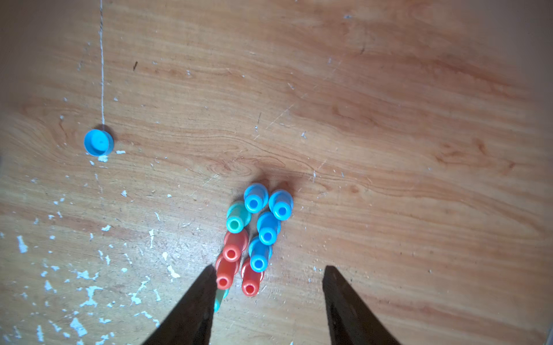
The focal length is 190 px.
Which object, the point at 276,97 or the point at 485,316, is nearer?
the point at 276,97

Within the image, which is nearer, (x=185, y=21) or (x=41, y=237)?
(x=185, y=21)

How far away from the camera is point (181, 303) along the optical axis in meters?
0.07

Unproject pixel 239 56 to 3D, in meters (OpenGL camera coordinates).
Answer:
(-0.033, 0.110, -0.203)

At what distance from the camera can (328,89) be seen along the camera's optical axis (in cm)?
20.5

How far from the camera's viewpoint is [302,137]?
0.690 ft

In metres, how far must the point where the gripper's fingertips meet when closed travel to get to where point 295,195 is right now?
0.13

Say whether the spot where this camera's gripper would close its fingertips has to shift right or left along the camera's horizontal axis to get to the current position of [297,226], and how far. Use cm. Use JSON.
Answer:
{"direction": "right", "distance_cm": 2.9}

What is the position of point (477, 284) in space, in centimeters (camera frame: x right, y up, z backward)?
(23.9, -12.5, -22.4)

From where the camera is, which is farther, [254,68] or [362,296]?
[362,296]

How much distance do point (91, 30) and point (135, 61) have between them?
0.05m

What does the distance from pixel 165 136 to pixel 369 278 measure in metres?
0.28

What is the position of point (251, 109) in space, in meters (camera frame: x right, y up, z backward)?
(-0.021, 0.059, -0.208)

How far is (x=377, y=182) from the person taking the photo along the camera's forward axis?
214 mm

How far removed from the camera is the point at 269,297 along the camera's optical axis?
227mm

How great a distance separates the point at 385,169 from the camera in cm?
21.3

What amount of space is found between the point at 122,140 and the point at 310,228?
227 mm

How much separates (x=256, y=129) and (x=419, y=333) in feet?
0.97

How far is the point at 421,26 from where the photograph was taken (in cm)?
19.9

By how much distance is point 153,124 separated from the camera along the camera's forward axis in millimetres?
210

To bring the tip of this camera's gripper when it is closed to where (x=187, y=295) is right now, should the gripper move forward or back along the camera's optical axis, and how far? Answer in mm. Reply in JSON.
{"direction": "back", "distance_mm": 20}

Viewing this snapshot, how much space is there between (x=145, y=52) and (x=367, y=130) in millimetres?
248

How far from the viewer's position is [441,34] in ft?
0.65

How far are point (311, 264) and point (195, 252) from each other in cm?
13.4

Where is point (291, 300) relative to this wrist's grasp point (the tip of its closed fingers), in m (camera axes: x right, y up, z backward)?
(0.023, -0.093, -0.132)
